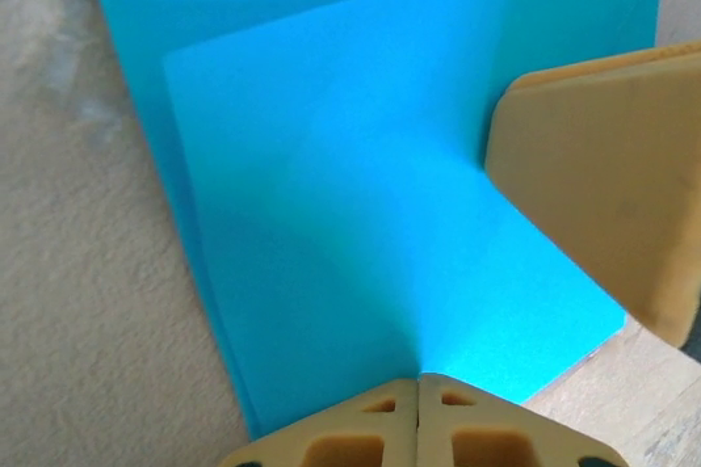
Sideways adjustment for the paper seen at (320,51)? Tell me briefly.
It comes to 0.012 metres left.
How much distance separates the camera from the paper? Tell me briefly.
0.063 metres from the camera.
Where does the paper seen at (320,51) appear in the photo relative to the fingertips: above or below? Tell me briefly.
In the photo, the paper seen at (320,51) is above the fingertips.
